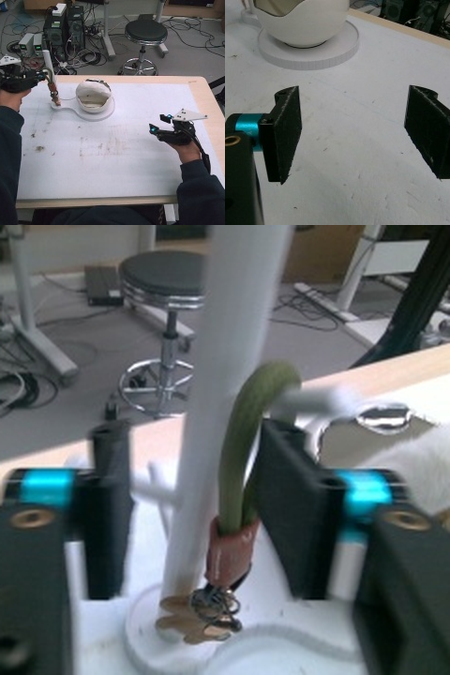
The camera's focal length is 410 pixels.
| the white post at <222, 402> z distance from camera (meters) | 0.12 |
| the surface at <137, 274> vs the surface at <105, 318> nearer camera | surface at <137, 274> |
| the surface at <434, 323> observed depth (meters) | 2.40 |
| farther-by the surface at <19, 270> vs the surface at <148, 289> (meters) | 0.44 |
